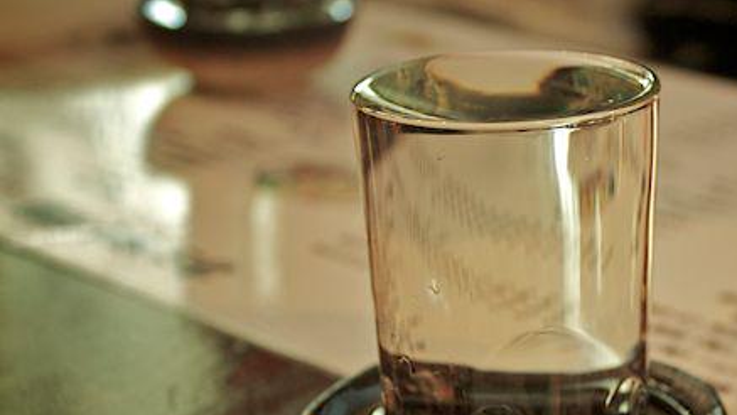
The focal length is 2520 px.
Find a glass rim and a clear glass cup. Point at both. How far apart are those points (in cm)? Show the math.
Glass rim: at (521, 123), depth ≈ 47.6 cm
Clear glass cup: at (511, 265), depth ≈ 49.5 cm
Offset across the image ≈ 2.7 cm
Depth offset = 49.5 − 47.6 = 1.9 cm
Total distance = √(offset across the image² + depth offset²) = √(2.7² + 1.9²) = 3.3 cm
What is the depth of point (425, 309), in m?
0.500
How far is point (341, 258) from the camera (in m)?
0.727
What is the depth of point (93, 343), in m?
0.657
